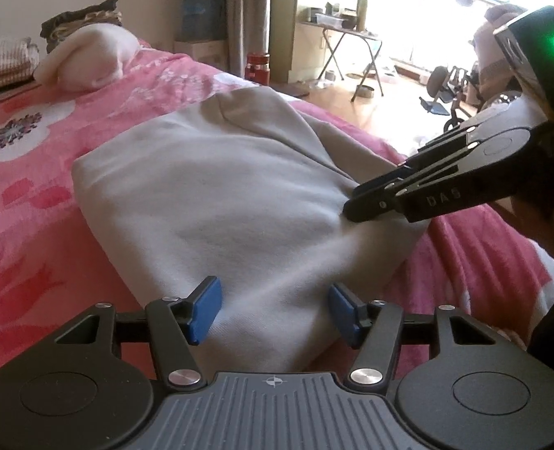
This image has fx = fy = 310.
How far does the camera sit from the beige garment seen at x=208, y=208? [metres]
Approx. 0.192 metres
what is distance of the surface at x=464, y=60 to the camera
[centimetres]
Approx. 209.4 centimetres
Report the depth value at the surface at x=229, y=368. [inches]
Approx. 5.0 inches
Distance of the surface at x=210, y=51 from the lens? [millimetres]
Approx. 1604 millimetres
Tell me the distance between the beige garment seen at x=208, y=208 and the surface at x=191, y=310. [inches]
Approx. 3.9 inches
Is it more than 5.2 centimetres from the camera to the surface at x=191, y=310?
Yes
